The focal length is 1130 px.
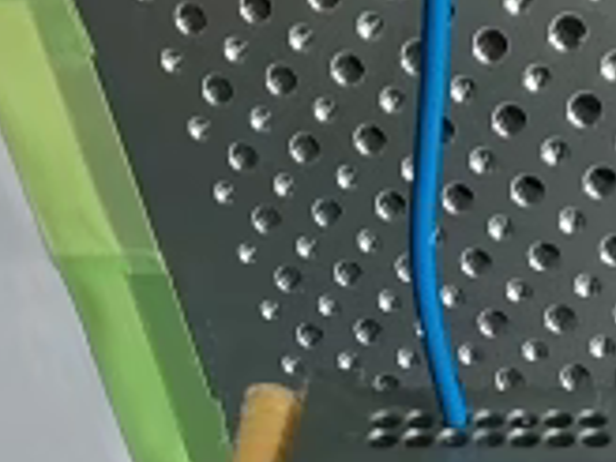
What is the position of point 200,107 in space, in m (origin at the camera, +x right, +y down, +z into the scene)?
(-0.029, -0.034, 0.322)

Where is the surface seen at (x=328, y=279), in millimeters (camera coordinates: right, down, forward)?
(6, 14, 333)

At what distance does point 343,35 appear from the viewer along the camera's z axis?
0.962ft

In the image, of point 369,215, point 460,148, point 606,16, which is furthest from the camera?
point 369,215

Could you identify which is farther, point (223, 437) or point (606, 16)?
point (223, 437)

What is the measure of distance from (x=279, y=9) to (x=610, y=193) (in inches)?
3.83

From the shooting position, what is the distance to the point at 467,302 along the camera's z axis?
0.32 metres

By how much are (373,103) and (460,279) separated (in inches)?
2.19

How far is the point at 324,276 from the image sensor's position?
1.093ft

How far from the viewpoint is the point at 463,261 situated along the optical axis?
0.31 m

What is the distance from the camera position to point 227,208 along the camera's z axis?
13.23 inches

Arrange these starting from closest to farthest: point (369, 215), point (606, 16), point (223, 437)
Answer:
point (606, 16)
point (369, 215)
point (223, 437)

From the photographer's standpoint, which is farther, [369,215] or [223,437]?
[223,437]

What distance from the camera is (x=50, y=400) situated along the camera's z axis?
1.359ft

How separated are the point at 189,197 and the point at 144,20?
0.174ft

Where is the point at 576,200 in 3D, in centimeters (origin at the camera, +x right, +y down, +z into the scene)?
(6.9, -0.8, 28.8)

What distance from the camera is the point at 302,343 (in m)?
0.35

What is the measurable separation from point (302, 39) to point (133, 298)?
0.365ft

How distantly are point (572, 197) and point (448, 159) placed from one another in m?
0.03

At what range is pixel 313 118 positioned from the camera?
0.31 meters

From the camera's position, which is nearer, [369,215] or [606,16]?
[606,16]

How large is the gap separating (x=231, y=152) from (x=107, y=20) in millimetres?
48

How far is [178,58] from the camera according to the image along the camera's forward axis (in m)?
0.32
